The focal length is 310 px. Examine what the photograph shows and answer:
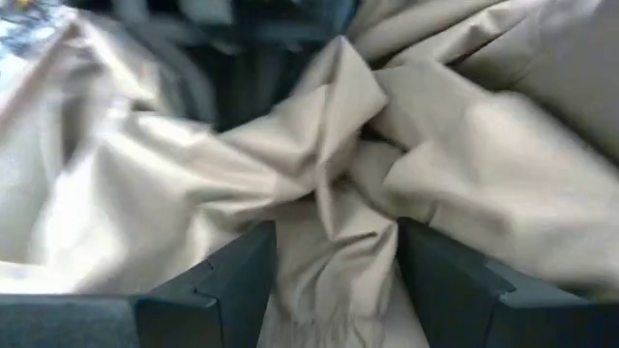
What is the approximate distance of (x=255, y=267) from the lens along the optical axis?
0.255ft

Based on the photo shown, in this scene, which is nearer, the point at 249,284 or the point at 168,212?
the point at 249,284

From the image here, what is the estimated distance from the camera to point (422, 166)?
9.9 centimetres

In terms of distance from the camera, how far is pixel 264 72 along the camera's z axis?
0.115m

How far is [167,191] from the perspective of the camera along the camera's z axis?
0.338 ft

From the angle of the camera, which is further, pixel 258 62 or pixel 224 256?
pixel 258 62

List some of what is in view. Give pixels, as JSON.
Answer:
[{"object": "tan cloth", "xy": [329, 222]}]

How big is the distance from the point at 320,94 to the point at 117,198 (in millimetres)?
75

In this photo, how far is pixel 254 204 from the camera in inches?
3.96

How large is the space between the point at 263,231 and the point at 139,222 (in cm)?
4.4

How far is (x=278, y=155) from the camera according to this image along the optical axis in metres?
0.102

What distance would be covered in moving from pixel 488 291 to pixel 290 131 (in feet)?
0.233

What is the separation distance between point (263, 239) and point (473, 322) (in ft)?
0.175

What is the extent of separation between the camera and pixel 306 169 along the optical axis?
104mm

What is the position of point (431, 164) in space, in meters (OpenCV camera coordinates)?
(0.037, -0.004, 0.097)

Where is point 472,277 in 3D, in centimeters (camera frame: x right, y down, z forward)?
(3.4, 2.1, 6.5)

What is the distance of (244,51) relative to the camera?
11.1 cm
